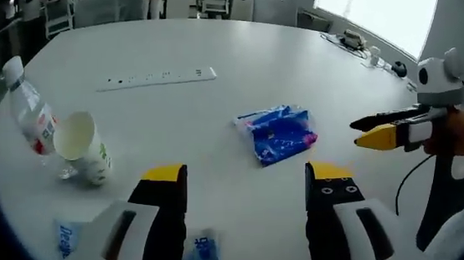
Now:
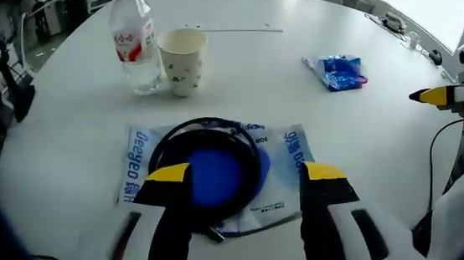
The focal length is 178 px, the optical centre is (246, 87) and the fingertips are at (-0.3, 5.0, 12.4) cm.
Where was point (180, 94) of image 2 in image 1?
[93, 182]
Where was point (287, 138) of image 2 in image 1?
[198, 243]
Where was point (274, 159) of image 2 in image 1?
out of view
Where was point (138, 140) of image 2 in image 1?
[63, 234]
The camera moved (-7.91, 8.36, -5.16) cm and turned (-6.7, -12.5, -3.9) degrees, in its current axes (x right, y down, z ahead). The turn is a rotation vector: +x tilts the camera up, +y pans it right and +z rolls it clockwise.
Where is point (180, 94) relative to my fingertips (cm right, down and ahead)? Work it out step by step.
Same point in image 1: (93, 182)
Lens distortion: too large to triangulate
Depth ≈ 24.3 cm
Right of the camera ≈ -9.5 cm
Down from the camera ≈ 1.0 cm
From the fingertips = (right, down, depth) - fingertips = (-9.5, 1.0, 24.3) - (-0.3, 5.0, 12.4) = (-9.2, -4.0, 11.9) cm
Would closing now pinch that exact spot? no
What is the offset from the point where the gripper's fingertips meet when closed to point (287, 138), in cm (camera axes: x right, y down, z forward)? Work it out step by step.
Same point in image 1: (198, 243)
Lens distortion: too large to triangulate
Depth ≈ 20.6 cm
Right of the camera ≈ 5.0 cm
Down from the camera ≈ 6.2 cm
From the fingertips = (right, down, depth) - fingertips = (5.0, 6.2, 20.6) - (-0.3, 5.0, 12.4) = (5.3, 1.2, 8.2) cm
Would closing now pinch that exact spot? no
